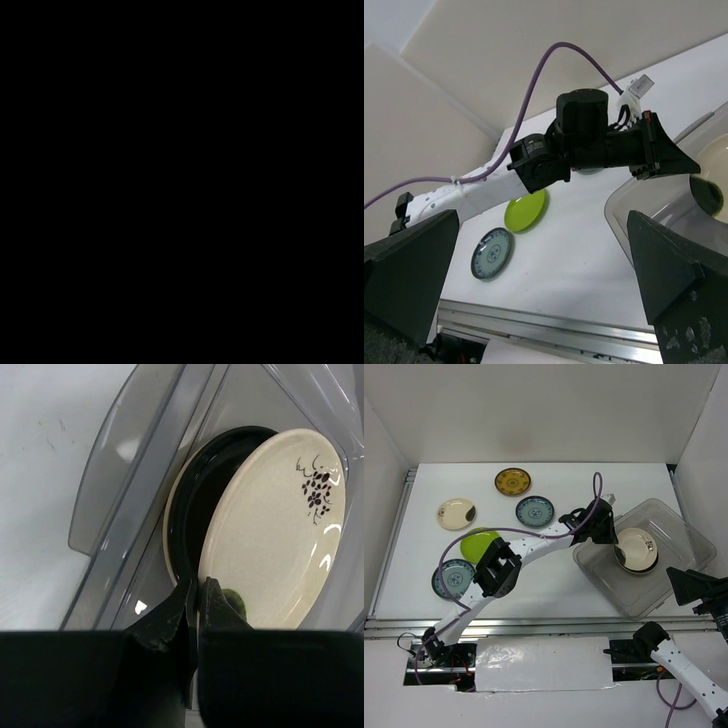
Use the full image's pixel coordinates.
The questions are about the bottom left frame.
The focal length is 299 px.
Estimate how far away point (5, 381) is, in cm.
15.0
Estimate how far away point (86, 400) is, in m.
0.172
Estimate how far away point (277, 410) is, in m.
0.263
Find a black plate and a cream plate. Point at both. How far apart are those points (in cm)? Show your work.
Black plate: at (202, 493), depth ≈ 20.1 cm
Cream plate: at (281, 531), depth ≈ 20.8 cm
Gap in the image plane ≈ 6.1 cm
Depth gap = 20.8 - 20.1 = 0.7 cm
Total distance = sqrt(gap in the image plane^2 + depth gap^2) = sqrt(6.1^2 + 0.7^2) = 6.1 cm
